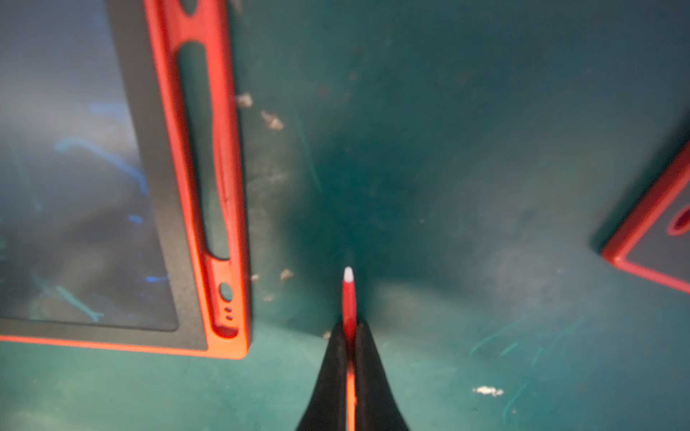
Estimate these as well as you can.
The distance between the lens and the writing tablet @ (164, 253) is 8.1 cm.
The surface at (578, 26) lies at roughly 5.9 cm from the camera.
The stylus @ (349, 295) sits 8.7 cm from the camera.
The surface at (575, 263) lies at roughly 8.4 cm from the camera.
